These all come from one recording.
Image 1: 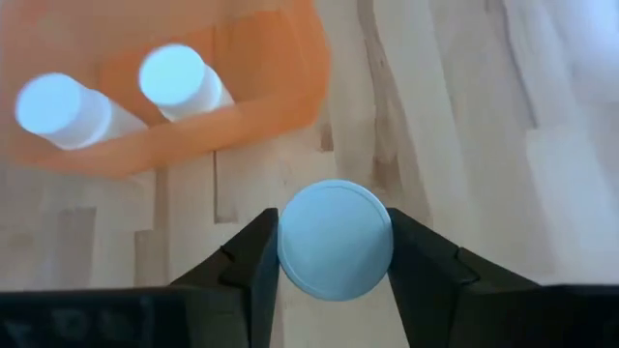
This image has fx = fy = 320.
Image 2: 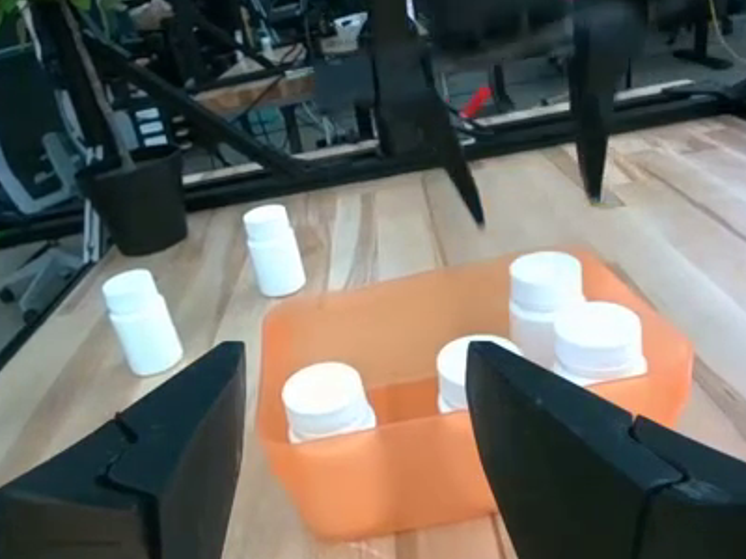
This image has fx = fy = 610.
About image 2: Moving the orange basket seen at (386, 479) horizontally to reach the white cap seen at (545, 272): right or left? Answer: right
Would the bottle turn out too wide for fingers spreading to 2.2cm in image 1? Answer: Yes.
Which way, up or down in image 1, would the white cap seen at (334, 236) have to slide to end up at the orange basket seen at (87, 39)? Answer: up
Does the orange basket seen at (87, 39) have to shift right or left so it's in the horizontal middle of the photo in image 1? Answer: right
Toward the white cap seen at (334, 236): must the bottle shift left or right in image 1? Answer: right
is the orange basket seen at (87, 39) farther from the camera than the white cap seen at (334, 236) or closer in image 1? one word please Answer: farther
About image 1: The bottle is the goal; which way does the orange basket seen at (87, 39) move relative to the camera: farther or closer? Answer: closer
